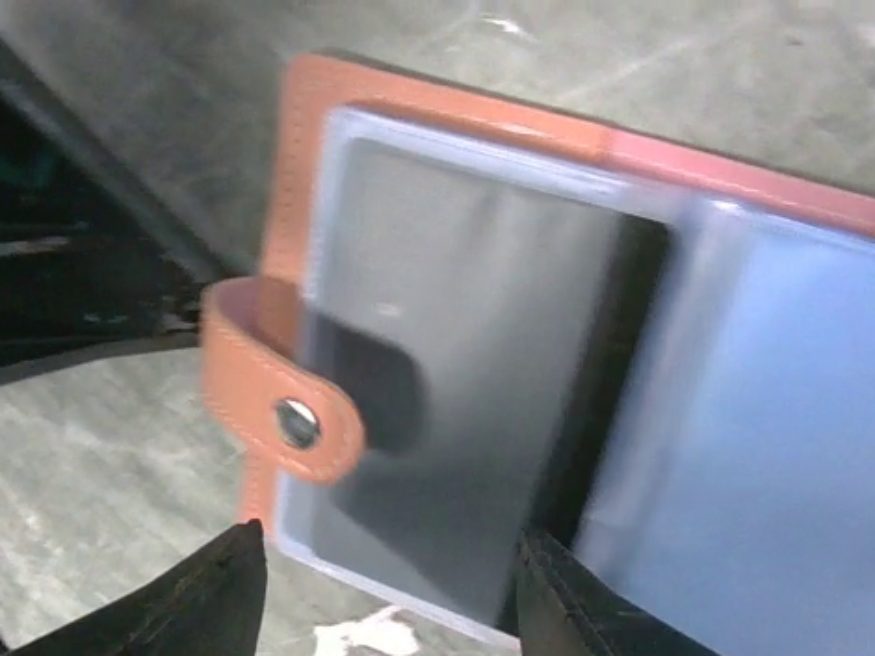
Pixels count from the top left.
Gripper aimed at the card holder seen at [679, 218], within 3.1 centimeters? Answer yes or no.
Answer: No
Along the approach vector, what's the offset from the TCP to the card holder seen at [679, 218]?
Answer: About 2.5 centimeters
